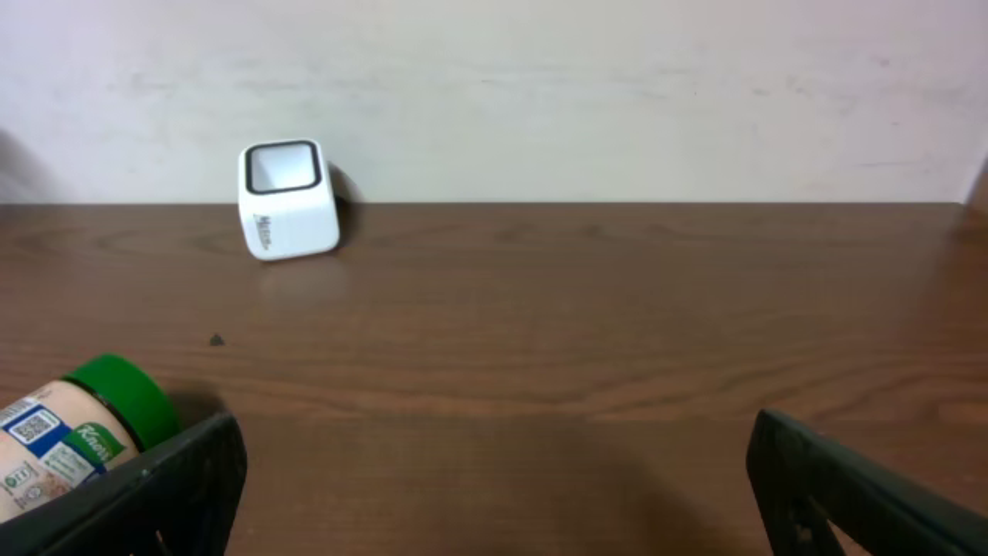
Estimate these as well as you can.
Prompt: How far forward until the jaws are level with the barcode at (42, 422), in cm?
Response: 10.5 cm

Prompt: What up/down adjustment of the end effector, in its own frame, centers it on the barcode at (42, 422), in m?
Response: 0.084 m down

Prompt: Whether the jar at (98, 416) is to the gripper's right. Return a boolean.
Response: False

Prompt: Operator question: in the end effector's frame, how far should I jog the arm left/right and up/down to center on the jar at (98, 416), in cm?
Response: 19.2 cm to the left, then 9.2 cm down

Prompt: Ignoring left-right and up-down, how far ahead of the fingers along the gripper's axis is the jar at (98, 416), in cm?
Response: 11.9 cm

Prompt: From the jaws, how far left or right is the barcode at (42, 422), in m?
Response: 0.205 m to the left

